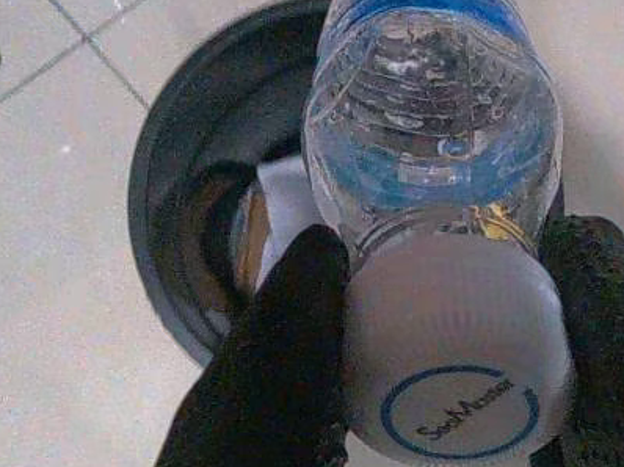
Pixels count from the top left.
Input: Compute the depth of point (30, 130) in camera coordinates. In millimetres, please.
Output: 620
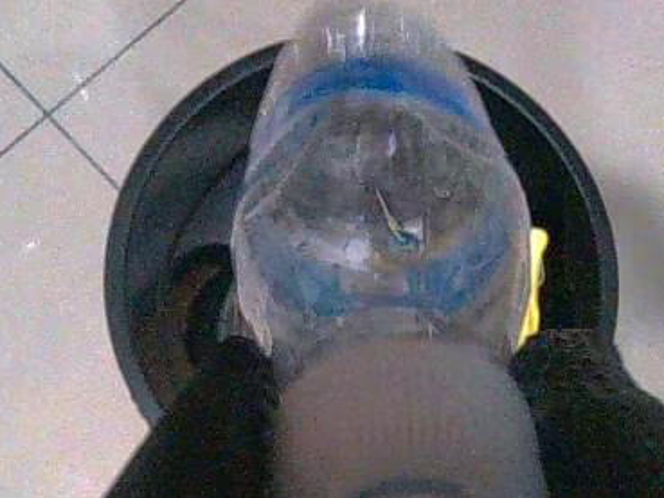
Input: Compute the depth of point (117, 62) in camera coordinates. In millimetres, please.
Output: 636
